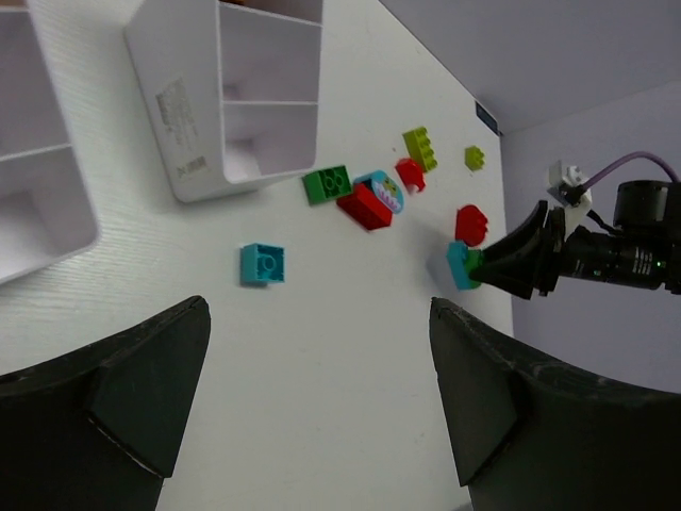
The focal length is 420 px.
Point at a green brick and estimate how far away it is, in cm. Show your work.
Pixel: (327, 185)
Endpoints: (323, 170), (332, 199)
Size in the image = sqrt((332 - 323)^2 + (199 - 170)^2) = 30 px
True size ≈ 3.2 cm
Depth = focal length * true size / size in the image = 420 * 3.2 / 30 = 44.8 cm
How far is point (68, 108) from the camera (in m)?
0.280
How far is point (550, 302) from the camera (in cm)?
81.2
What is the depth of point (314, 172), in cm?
42.1
